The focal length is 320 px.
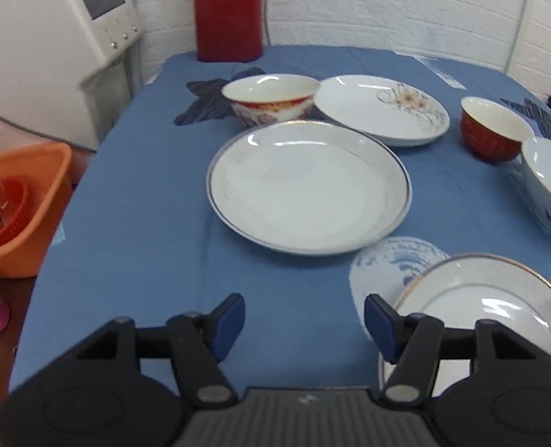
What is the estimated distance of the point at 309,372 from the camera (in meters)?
0.187

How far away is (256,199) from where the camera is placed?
281mm

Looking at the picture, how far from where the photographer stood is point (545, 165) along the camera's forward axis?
0.283 metres

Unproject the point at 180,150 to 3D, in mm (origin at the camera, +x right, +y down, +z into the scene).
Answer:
(-111, -83, 353)

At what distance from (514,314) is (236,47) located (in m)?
0.595

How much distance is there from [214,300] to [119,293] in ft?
0.257

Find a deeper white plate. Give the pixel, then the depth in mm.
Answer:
(309,186), 294 mm

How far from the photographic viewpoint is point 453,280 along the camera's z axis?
0.680ft

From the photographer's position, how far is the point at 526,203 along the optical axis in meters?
0.288

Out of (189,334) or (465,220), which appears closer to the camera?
(189,334)

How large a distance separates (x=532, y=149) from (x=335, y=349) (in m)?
0.318

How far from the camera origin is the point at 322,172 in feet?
0.999

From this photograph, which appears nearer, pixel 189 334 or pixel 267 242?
pixel 189 334

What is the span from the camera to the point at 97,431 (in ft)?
0.145

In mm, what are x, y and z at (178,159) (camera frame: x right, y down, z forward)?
(-109, -70, 341)

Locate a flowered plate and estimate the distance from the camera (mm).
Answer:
(382, 109), 412 mm

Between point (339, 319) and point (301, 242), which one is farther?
point (301, 242)

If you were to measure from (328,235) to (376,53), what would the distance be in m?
0.572

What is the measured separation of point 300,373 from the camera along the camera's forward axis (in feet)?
0.614

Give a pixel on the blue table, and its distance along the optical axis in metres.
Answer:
[136, 212], 0.287 metres
